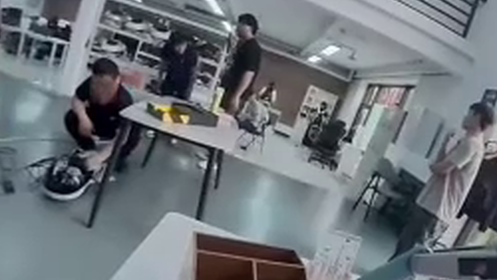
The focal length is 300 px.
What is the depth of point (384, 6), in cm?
345.1
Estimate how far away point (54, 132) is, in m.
2.646
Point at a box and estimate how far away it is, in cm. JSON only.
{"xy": [233, 275], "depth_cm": 46.5}
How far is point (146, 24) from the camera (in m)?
3.852
